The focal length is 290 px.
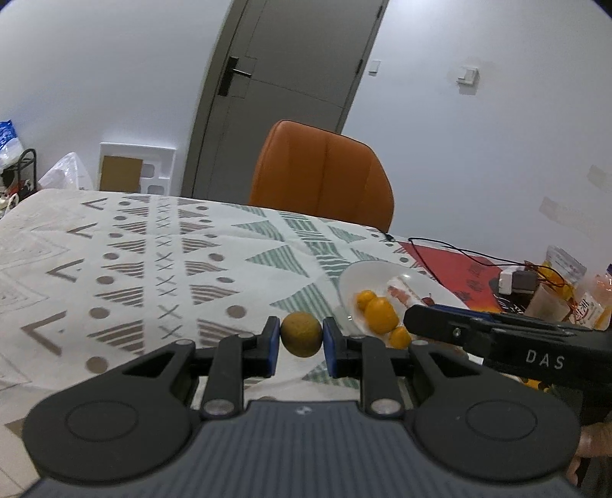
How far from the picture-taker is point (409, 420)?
0.055 m

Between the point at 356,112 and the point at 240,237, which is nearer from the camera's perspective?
the point at 240,237

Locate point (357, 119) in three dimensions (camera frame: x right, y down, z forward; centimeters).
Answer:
(32.7, -81.4, 154.6)

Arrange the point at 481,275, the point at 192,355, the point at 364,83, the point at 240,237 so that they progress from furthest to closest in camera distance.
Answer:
the point at 364,83, the point at 481,275, the point at 240,237, the point at 192,355

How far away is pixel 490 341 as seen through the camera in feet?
0.355

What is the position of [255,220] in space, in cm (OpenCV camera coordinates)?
(-7.6, -5.8, 45.1)

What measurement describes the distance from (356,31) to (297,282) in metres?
1.773

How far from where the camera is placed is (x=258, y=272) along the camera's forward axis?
325mm

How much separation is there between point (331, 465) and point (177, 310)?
21.8 cm

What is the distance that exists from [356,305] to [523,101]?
97.3 centimetres

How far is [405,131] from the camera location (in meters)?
1.201

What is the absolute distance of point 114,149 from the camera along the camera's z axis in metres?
1.224

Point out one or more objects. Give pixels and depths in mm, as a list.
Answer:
- white plate [353,276]: 328 mm
- orange chair [323,174]: 806 mm
- red mat [454,268]: 587 mm
- small round yellow-green fruit [301,334]: 132 mm

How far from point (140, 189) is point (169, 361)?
1632 millimetres

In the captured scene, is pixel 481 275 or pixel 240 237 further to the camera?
pixel 481 275

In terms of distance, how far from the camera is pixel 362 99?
1.506 metres

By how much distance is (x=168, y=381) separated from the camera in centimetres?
6.6

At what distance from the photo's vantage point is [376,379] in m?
0.073
